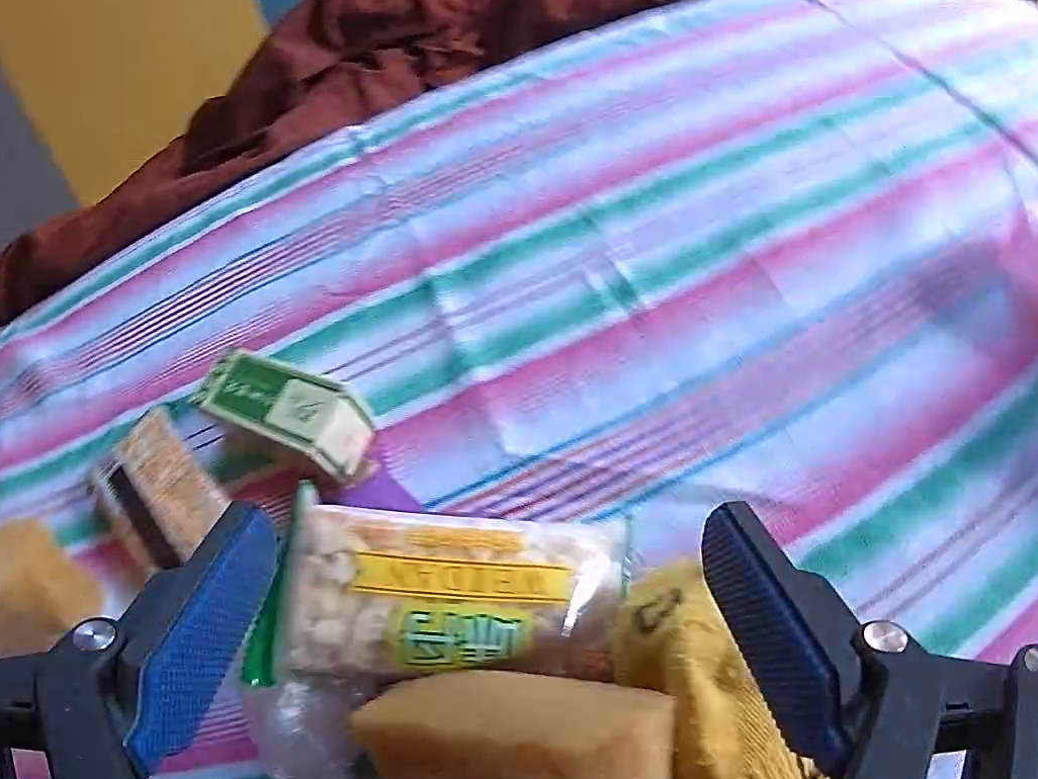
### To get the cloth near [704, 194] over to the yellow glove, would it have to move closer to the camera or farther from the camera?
closer

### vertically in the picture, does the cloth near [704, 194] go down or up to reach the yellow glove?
down

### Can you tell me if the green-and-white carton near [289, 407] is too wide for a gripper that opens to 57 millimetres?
No.

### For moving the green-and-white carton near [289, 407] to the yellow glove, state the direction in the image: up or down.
down

